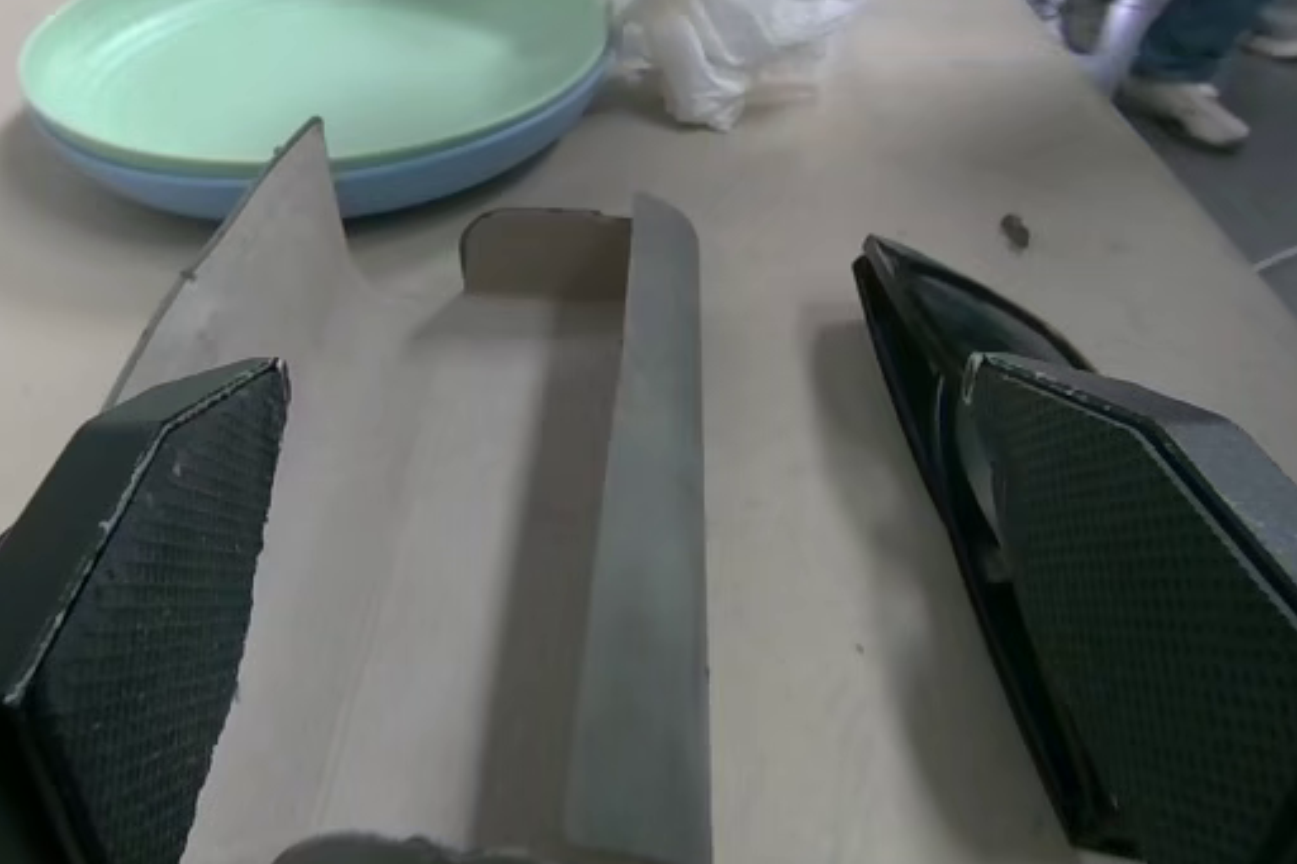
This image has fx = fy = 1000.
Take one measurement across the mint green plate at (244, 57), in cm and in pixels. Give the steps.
True size ≈ 17.6 cm
Edge pixels: (21, 72), (607, 33)
Apparent size = √((607 - 21)² + (72 - 33)²) = 587 px
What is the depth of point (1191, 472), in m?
0.068
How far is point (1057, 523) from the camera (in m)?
0.084
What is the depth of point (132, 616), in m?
0.067
